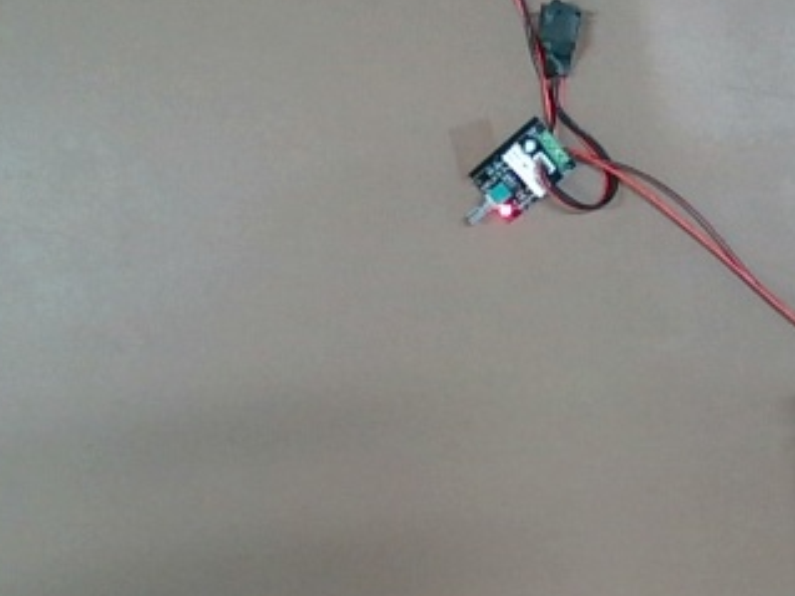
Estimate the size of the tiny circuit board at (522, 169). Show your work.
Actual size ≈ 6.5 cm
Edge pixels: (466, 219), (556, 141)
Size in the image = √((556 − 466)² + (219 − 141)²) = 119 px
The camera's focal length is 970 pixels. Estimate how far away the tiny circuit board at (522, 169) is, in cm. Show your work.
Depth = focal length × actual size ÷ size in the image = 970 × 6.5 ÷ 119 = 53.0 cm
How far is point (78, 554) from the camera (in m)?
0.573
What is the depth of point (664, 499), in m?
0.552
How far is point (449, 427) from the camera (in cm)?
55.3
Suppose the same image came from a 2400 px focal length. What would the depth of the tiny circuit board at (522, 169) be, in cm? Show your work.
Depth = focal length × actual size ÷ size in the image = 2400 × 6.5 ÷ 119 = 131.1 cm
